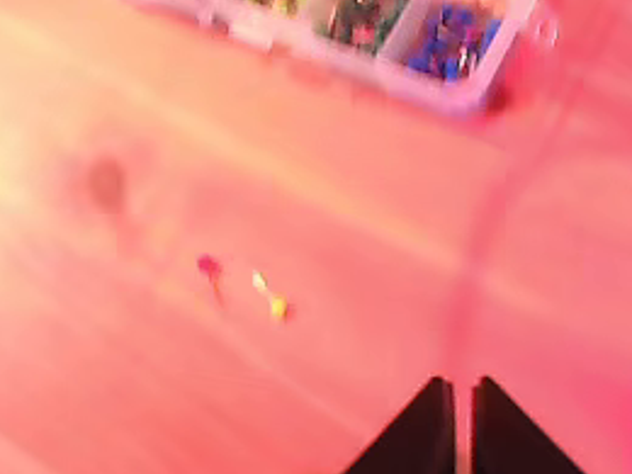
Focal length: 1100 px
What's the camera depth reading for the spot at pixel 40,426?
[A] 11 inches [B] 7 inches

A

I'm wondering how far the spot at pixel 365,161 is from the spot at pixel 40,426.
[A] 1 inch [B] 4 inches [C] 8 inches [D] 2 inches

B

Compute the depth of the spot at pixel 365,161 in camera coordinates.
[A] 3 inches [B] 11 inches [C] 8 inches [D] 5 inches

B

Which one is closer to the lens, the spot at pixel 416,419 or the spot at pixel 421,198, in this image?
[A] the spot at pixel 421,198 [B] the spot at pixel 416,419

B

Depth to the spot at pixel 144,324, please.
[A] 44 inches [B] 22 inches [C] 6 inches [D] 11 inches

D

